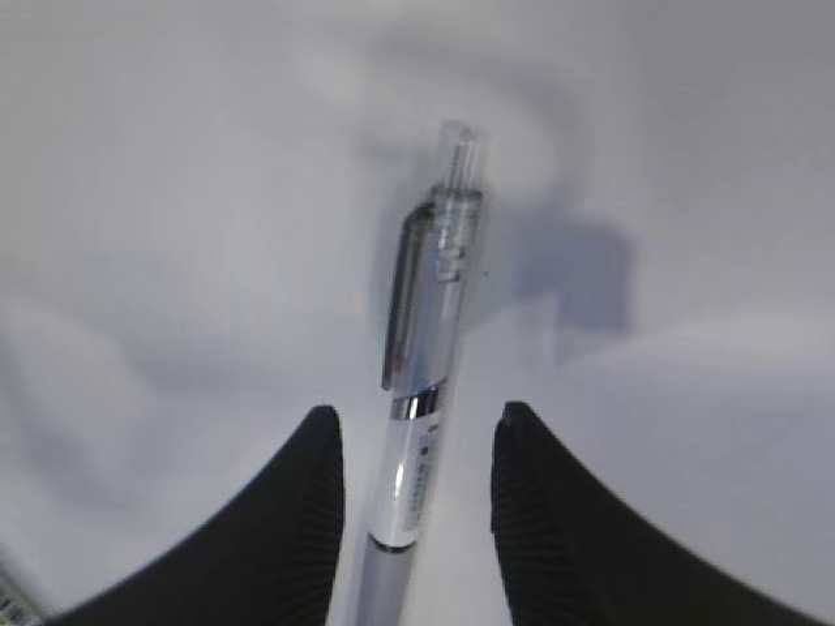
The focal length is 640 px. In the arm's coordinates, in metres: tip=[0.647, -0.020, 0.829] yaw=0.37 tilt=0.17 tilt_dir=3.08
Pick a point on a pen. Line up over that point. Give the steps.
Pen: pixel (425, 391)
Where the gripper would land: (426, 369)
Error right in the image ≈ -0.001 m
Error up in the image ≈ -0.005 m
Image right, in the arm's axes = (cos(yaw), sin(yaw)) = (cos(0.37), sin(0.37)) = (0.932, 0.362)
Image up, in the arm's axes = (-sin(yaw), cos(yaw)) = (-0.362, 0.932)
Move = error right * image right + error up * image up = -0.001 * (0.932, 0.362) + (-0.005) * (-0.362, 0.932) = (0.001, -0.005) m
Target = tip + move = (0.647, -0.020) + (0.001, -0.005) = (0.648, -0.025) m
Distance to move = sqrt(0.001^2 + (-0.005)^2) = 0.005 m
Lined up already (within 0.02 m)? 0.005 < 0.02, so yes
